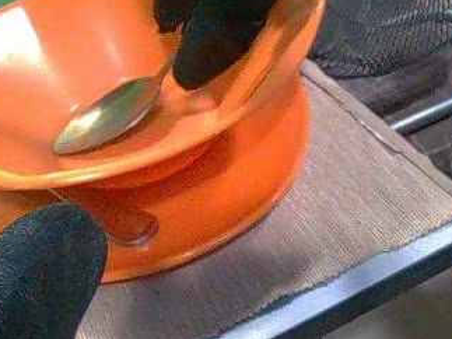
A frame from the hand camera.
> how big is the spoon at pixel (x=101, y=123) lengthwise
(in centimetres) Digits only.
6.3
